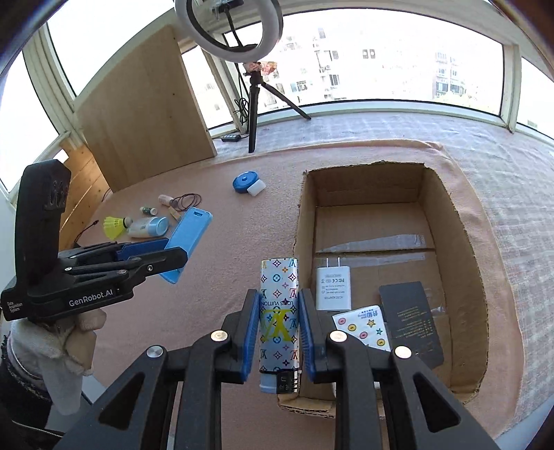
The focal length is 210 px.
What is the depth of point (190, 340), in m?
0.234
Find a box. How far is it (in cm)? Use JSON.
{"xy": [391, 222], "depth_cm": 24.6}
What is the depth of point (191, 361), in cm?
6.1
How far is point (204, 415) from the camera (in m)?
0.040
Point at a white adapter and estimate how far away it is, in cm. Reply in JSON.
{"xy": [333, 297], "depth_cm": 19.4}
